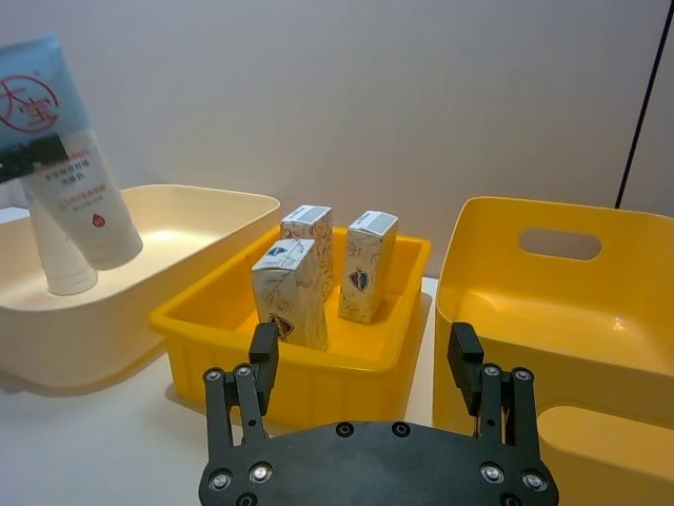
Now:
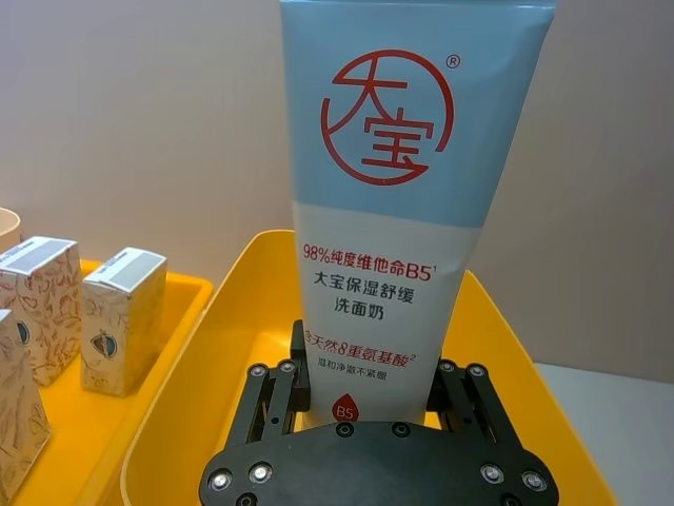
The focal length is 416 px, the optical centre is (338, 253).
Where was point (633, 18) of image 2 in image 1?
out of view
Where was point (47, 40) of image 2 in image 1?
[305, 66]
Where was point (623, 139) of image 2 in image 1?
out of view
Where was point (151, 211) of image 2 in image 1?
[372, 190]
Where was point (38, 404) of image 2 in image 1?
[324, 313]
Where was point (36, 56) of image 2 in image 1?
[297, 79]
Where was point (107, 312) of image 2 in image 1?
[364, 253]
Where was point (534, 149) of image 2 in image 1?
out of view
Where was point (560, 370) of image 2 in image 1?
out of view
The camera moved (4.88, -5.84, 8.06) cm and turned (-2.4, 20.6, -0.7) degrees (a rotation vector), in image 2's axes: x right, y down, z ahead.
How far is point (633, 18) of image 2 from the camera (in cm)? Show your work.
In image 1: out of view, so can't triangulate
Depth by eye ~ 33.9 cm
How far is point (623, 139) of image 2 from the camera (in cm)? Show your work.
In image 1: out of view, so can't triangulate
Depth by eye ~ 37.6 cm
